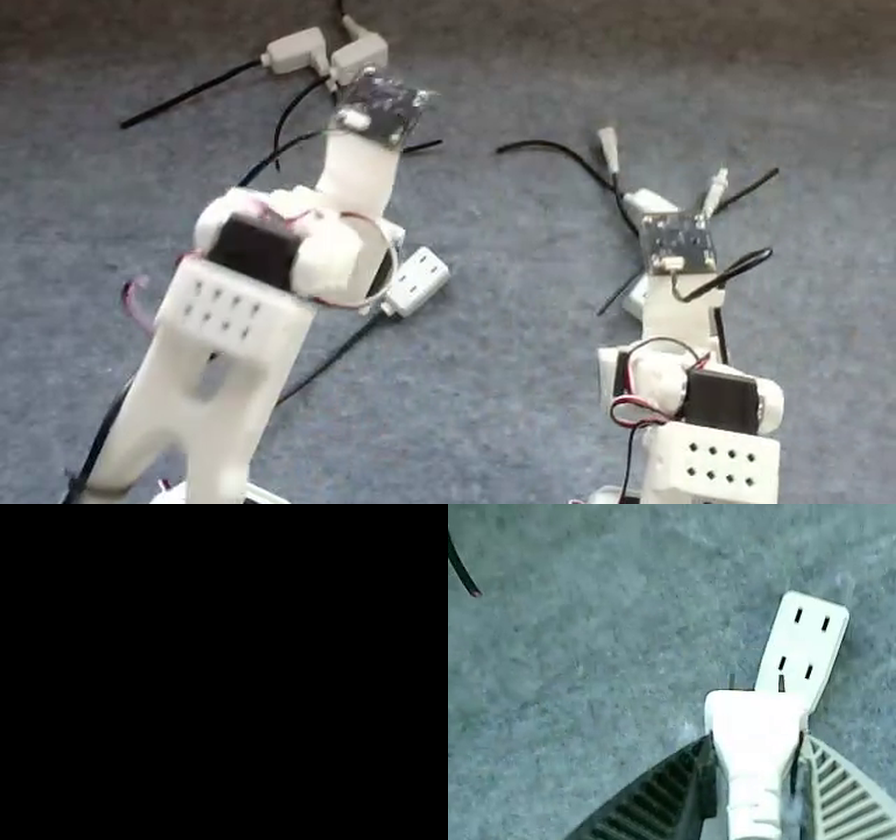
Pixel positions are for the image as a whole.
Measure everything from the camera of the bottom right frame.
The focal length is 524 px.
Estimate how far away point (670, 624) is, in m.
0.25
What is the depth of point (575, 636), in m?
0.25
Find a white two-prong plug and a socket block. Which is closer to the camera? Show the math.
White two-prong plug: pixel (753, 789), depth ≈ 12.0 cm
Socket block: pixel (808, 632), depth ≈ 22.2 cm
Depths: 12.0 < 22.2
Closer to the camera: white two-prong plug
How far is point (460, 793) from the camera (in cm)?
25.0
